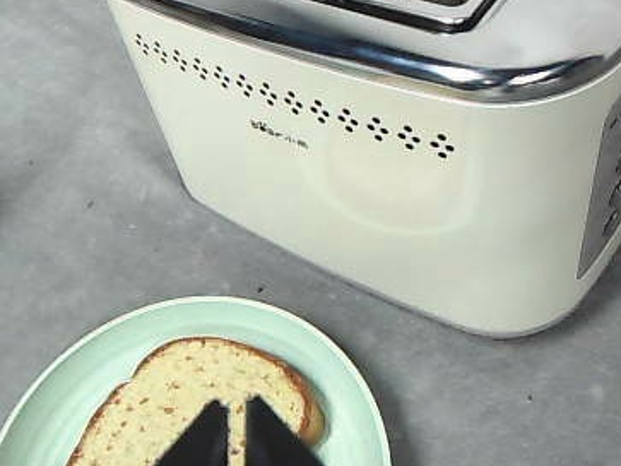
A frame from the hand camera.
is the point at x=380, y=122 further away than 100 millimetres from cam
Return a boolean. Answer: true
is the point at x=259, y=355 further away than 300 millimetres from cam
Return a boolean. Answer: true
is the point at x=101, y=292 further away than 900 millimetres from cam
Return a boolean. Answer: false
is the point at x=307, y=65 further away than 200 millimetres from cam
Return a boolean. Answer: true
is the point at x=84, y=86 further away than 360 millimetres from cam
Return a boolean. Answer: true
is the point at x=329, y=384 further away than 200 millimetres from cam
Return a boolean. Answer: true
